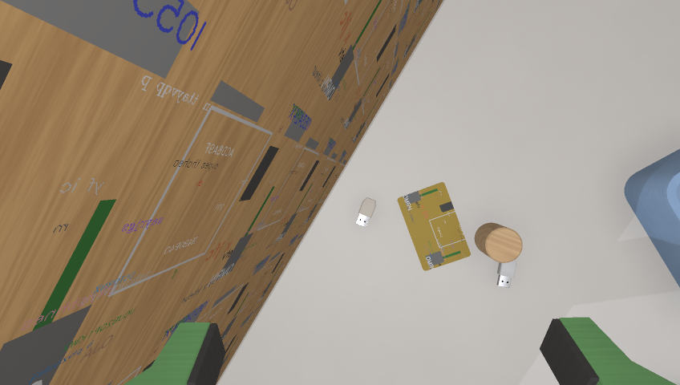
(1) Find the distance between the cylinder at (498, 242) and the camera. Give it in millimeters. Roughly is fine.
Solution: approx. 327 millimetres
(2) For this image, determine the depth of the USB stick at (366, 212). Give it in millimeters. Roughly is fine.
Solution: approx. 369 millimetres
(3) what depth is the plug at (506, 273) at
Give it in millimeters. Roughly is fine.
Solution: approx. 357 millimetres
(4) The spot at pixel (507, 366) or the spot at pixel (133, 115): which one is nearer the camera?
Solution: the spot at pixel (133, 115)
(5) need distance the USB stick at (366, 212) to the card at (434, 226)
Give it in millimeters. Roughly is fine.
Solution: approx. 76 millimetres
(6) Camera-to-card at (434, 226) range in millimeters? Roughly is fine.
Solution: approx. 370 millimetres
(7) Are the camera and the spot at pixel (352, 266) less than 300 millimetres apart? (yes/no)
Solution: no
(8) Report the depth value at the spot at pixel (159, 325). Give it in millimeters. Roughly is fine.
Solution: approx. 310 millimetres
